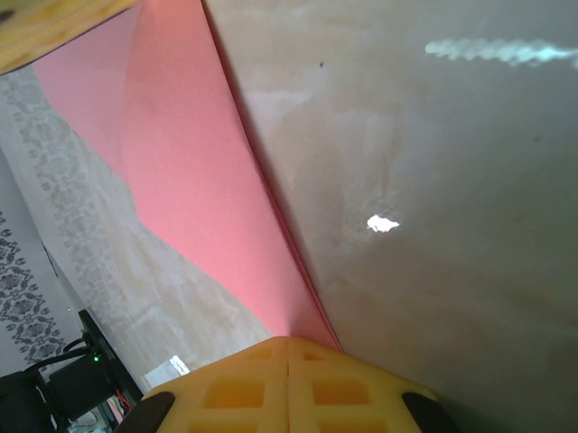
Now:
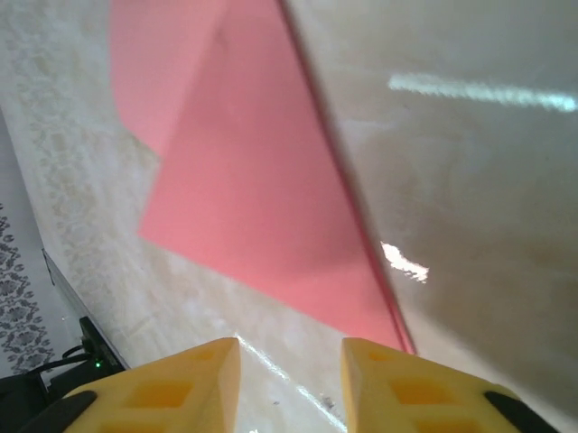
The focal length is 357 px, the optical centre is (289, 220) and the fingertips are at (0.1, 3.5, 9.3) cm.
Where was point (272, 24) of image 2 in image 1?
out of view
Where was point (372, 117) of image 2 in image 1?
[282, 84]
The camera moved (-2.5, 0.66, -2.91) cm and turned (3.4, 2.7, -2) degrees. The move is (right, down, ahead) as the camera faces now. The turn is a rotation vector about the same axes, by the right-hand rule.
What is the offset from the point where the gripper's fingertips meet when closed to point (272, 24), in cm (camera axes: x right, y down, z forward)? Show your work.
Match in image 1: out of view, so can't triangulate
Depth ≈ 10.7 cm
Right of the camera = (x - centre x) × depth / focal length = (272 - 289) × 10.7 / 357 = -0.5 cm
Down from the camera = (y - centre y) × depth / focal length = (24 - 220) × 10.7 / 357 = -5.9 cm
Offset = (right, down, depth) - fingertips = (-0.5, -5.9, 10.7) - (0.1, 3.5, 9.3) = (-0.6, -9.4, 1.4) cm
Between the fingers? no
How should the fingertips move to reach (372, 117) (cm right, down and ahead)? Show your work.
Match in image 1: (282, 84)
Lens distortion: small
Without the rotation = (282, 84) rotated by (-3.4, -2.7, 2) degrees = (270, 107)
Parallax in x = 270 - 372 = -102 px
Pixels from centre = 270 - 289 = -19 px
Depth = (focal length × move right - pixels from centre × move ahead) / parallax = (357 × (-2.5) - (-19) × (-2.91)) / (-102) = (-892.5 - 55.29) / (-102) = -947.79 / (-102) = 9.3 cm
Right of the camera = (x - centre x) × depth / focal length = (372 - 289) × 9.3 / 357 = 2.2 cm
Down from the camera = (y - centre y) × depth / focal length = (117 - 220) × 9.3 / 357 = -2.7 cm
Offset = (right, down, depth) - fingertips = (2.2, -2.7, 9.3) - (0.1, 3.5, 9.3) = (2.1, -6.2, 0.0) cm
Between the fingers? no
